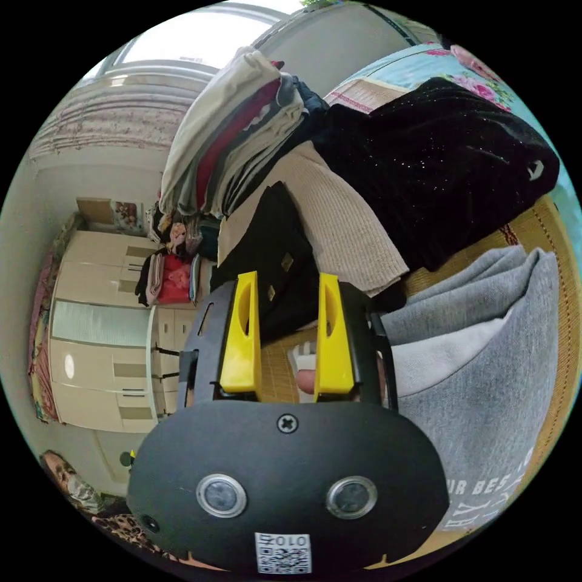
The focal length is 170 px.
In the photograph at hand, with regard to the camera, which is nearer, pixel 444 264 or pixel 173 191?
pixel 444 264

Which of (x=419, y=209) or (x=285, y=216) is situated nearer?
(x=419, y=209)

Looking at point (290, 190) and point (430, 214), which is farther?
point (290, 190)

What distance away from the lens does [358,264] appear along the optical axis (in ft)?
0.792

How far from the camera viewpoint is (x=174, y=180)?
316 mm

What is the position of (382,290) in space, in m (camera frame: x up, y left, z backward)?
(0.010, -0.129, -0.230)

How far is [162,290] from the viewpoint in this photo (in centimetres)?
146.6

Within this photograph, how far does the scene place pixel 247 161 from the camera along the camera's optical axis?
1.145ft

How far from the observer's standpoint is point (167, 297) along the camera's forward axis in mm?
1485

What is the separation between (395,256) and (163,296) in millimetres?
1925

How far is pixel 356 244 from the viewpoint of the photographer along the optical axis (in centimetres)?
24.4

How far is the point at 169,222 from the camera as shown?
1418 millimetres

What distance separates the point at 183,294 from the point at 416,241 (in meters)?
1.899

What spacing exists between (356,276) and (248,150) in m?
0.394

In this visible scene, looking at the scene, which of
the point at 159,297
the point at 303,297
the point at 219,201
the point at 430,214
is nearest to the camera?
the point at 430,214

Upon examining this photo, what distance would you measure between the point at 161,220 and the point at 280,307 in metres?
1.907

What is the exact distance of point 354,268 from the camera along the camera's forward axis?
0.244 m

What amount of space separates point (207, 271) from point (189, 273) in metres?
0.192

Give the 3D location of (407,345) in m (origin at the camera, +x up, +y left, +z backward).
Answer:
(-0.061, -0.144, -0.185)

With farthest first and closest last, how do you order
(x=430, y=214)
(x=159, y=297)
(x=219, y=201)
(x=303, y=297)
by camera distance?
(x=159, y=297) → (x=219, y=201) → (x=303, y=297) → (x=430, y=214)

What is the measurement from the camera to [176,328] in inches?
67.15

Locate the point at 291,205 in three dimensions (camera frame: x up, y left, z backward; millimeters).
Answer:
(180, 3, -310)

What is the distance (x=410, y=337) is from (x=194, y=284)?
174.4 centimetres
